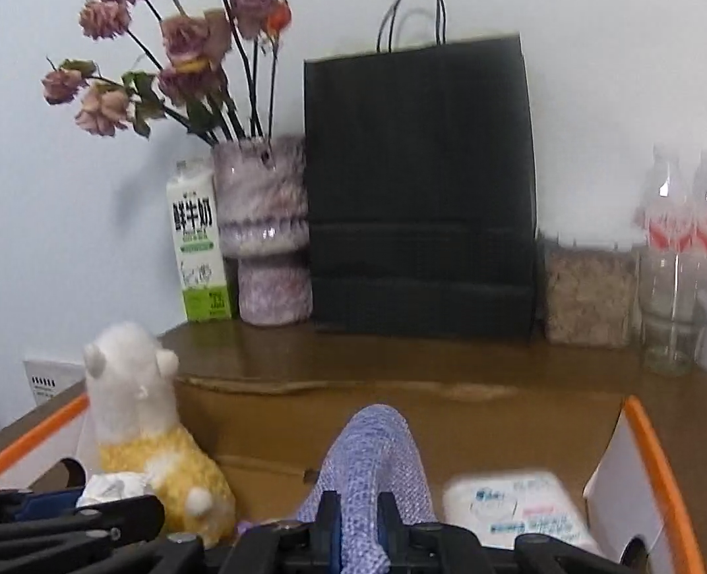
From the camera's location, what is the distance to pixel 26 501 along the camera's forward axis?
0.531 feet

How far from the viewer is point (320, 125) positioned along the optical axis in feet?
1.780

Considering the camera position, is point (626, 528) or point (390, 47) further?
point (390, 47)

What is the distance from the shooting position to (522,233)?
47.4 cm

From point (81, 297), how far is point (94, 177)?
26.9cm

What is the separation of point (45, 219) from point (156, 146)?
0.393 m

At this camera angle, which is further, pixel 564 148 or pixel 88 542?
pixel 564 148

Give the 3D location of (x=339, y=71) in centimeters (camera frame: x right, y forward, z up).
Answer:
(-1.6, 52.2, 24.8)

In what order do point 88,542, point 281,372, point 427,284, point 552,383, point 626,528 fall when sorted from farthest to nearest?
point 427,284, point 281,372, point 552,383, point 626,528, point 88,542

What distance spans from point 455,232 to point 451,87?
6.08 inches

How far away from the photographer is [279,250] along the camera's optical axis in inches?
23.45

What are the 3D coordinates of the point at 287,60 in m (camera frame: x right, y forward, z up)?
(-0.090, 0.640, 0.325)

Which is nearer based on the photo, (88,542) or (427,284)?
(88,542)

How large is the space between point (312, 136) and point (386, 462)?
18.88 inches

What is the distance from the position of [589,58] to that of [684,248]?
0.807 ft

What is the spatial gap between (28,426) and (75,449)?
22.4 cm

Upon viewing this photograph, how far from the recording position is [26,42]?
0.844m

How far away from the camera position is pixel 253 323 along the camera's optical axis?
0.645m

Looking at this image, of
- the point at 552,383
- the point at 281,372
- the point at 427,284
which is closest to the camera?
the point at 552,383

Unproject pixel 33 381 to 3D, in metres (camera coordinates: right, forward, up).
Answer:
(-0.882, 1.126, -0.215)

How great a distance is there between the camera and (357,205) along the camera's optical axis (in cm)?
54.5

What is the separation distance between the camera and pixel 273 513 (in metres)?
0.266

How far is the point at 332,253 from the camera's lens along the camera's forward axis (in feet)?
1.866
